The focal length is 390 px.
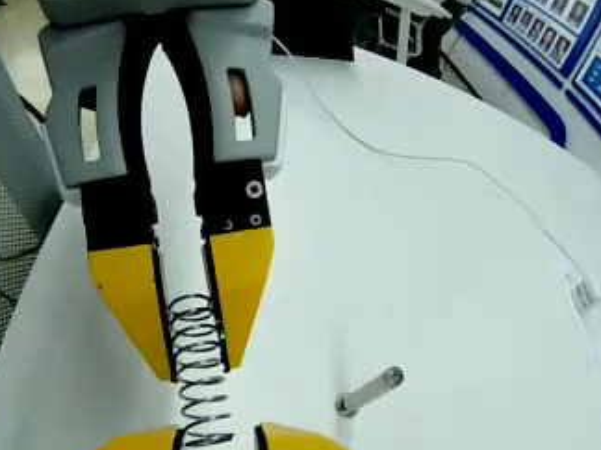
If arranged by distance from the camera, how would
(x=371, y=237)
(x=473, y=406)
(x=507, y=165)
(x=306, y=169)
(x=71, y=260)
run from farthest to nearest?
1. (x=507, y=165)
2. (x=306, y=169)
3. (x=371, y=237)
4. (x=473, y=406)
5. (x=71, y=260)

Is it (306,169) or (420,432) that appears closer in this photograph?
(420,432)

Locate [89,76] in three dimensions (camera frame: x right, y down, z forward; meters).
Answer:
(-0.067, -0.051, 0.110)

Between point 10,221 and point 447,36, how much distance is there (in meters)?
4.686

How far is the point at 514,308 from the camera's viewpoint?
0.362 meters

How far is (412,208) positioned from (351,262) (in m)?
0.123

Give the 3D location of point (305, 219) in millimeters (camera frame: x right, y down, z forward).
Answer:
(4, -5, 333)

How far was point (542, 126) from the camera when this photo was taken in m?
2.500

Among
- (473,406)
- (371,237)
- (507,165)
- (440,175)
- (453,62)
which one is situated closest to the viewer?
(473,406)

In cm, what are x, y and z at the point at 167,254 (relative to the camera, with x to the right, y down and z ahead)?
(-9.2, 2.1, 26.2)

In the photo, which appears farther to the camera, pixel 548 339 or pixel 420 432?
pixel 548 339

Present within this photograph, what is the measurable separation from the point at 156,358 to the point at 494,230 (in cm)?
43.3

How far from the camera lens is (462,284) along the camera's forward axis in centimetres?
35.3

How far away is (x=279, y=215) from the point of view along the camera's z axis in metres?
0.325

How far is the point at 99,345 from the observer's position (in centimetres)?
20.1

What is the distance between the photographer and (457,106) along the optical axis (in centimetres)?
68.4

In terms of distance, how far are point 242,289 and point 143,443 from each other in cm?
5.6

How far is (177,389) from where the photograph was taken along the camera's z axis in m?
0.203

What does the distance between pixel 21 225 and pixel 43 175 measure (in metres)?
0.044

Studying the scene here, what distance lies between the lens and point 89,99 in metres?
0.114

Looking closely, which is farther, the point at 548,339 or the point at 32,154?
the point at 548,339

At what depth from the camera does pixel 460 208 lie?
440 millimetres

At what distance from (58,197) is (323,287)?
0.718 feet
